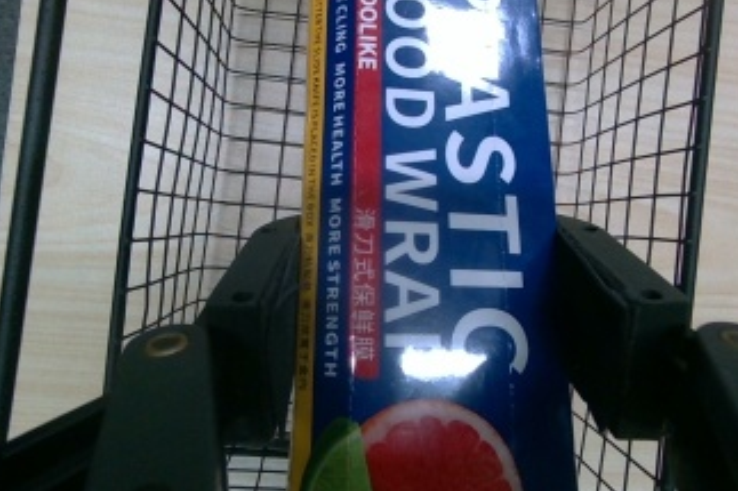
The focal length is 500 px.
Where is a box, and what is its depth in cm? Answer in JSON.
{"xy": [432, 416], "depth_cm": 7.6}
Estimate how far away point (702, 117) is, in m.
0.132
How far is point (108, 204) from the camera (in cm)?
19.8
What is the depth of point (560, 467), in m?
0.077
